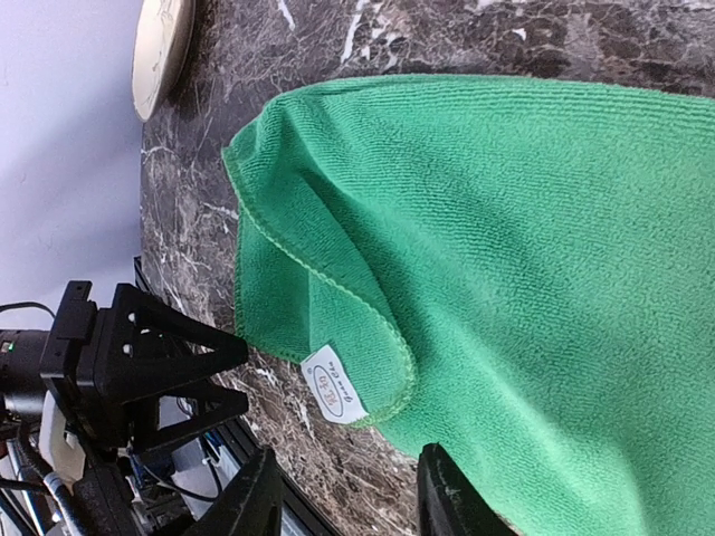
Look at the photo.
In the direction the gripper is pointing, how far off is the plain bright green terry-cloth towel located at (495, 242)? 4.1 centimeters
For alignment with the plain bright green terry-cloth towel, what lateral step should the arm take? Right: 4.4 centimeters
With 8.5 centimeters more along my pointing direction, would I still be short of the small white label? No
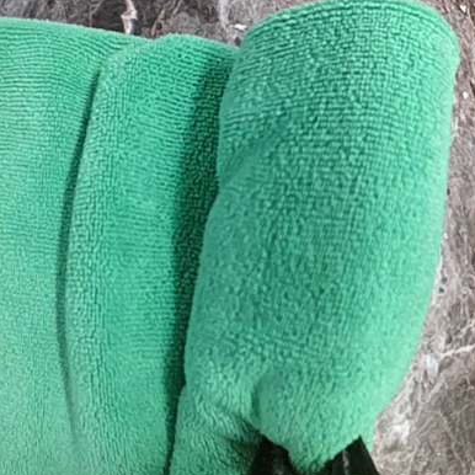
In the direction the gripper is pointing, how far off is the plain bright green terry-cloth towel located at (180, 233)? 3.0 centimeters
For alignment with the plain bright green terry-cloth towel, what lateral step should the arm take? Left: 3.3 centimeters
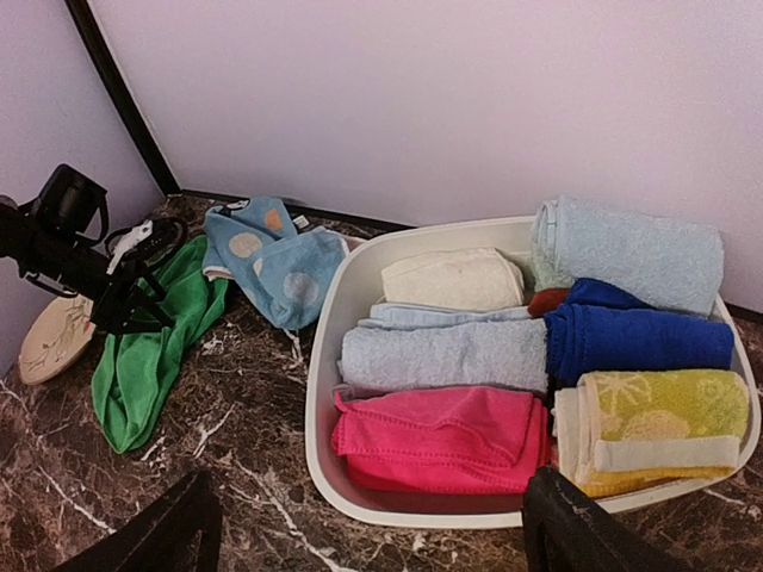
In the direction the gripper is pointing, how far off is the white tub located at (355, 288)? 29.0 centimeters
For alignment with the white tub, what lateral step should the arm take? Left: 1.5 centimeters
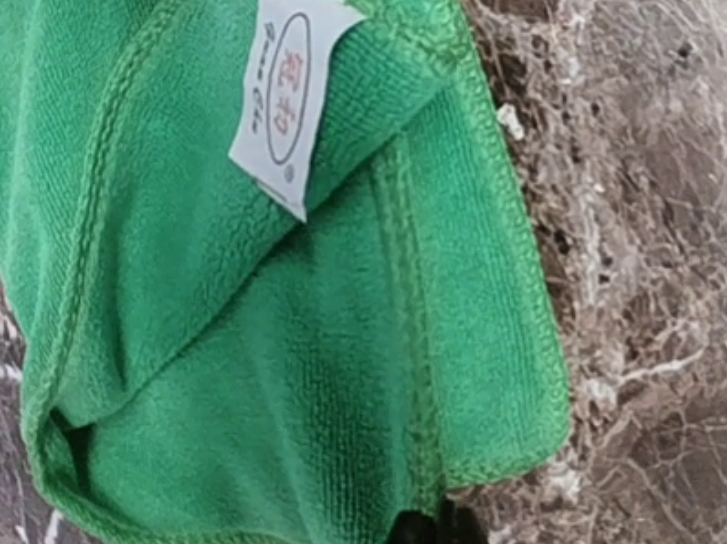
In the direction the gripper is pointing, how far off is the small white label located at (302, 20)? 5.9 centimeters
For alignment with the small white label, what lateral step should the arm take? Left: 2.6 centimeters
